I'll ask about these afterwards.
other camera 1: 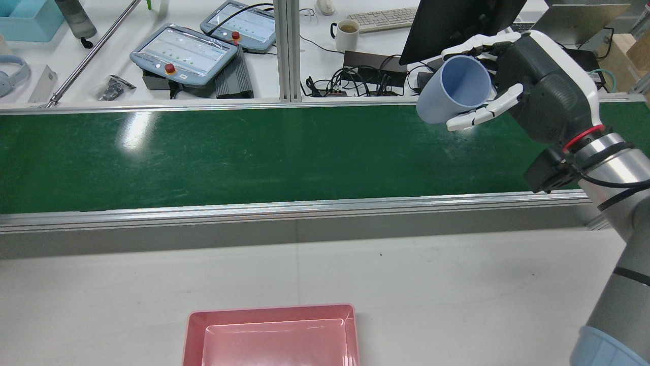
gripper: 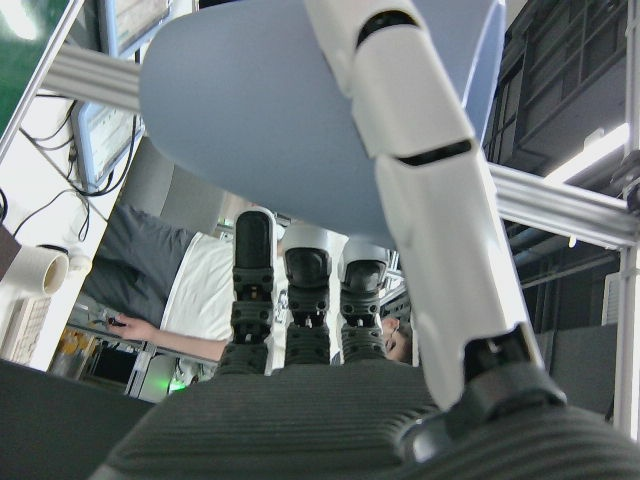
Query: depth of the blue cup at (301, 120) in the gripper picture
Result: 14.4 centimeters
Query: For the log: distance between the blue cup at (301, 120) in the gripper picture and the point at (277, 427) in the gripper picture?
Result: 9.0 centimeters
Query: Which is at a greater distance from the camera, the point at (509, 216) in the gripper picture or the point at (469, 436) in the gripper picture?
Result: the point at (509, 216) in the gripper picture
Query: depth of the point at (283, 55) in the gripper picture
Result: 14.0 centimeters
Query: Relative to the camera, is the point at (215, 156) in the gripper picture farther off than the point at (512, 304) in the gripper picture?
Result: yes
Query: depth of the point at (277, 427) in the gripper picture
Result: 9.7 centimeters
